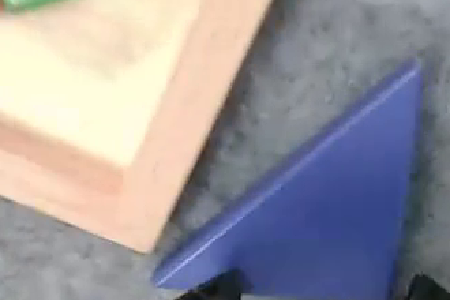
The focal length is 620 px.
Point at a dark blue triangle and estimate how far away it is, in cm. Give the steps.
Pixel: (323, 222)
Endpoints: (279, 166), (388, 298)
Span in the image = √((388 − 279)² + (298 − 166)²) = 171 px
True span ≈ 3.3 cm
Depth = focal length × true span / span in the image = 620 × 3.3 / 171 = 12.0 cm
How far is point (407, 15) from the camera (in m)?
0.103
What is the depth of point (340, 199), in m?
0.110
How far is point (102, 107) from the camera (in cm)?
11.0
